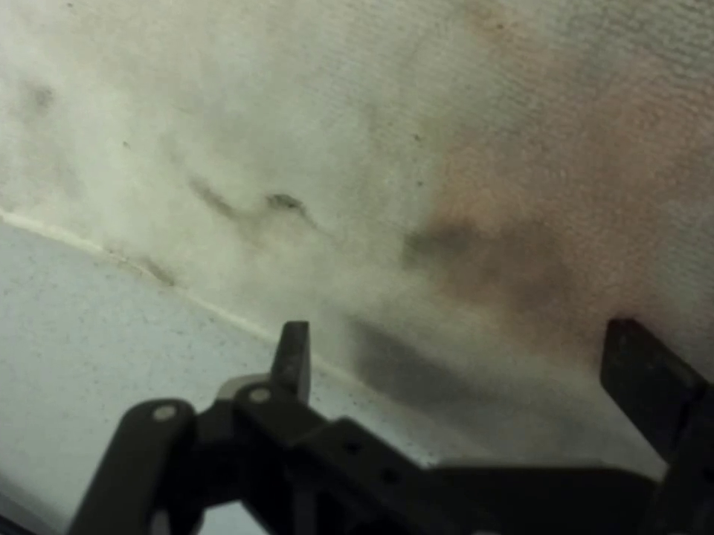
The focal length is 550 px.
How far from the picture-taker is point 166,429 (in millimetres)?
102

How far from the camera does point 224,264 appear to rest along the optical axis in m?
0.200

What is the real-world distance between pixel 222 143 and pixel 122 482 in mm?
114

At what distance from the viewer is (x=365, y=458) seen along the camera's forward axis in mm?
89

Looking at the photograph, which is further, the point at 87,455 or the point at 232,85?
the point at 87,455

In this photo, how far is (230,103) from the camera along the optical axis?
16.6cm

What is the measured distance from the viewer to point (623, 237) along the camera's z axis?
144 millimetres

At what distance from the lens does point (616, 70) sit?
0.126m

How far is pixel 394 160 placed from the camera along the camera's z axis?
15.7cm

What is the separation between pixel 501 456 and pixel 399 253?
89mm

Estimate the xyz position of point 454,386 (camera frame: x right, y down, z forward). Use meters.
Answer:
(0.034, 0.041, 0.191)

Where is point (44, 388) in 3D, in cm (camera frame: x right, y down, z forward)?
(-16.6, 6.5, 28.9)

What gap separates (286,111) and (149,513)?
0.115 m

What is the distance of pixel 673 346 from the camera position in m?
0.154

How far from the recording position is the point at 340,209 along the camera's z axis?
17.1cm

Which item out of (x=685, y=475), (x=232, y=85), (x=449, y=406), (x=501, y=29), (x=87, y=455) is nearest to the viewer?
(x=685, y=475)

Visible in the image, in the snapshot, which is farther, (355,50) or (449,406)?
(449,406)

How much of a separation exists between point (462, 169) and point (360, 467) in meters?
0.091

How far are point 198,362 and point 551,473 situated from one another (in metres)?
0.173

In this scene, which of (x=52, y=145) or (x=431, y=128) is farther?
(x=52, y=145)

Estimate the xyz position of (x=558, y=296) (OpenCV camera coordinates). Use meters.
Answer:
(0.059, 0.009, 0.160)

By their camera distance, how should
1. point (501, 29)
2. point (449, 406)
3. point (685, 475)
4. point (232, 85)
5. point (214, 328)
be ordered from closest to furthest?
point (685, 475), point (501, 29), point (232, 85), point (449, 406), point (214, 328)

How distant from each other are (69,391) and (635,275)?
26.8 cm
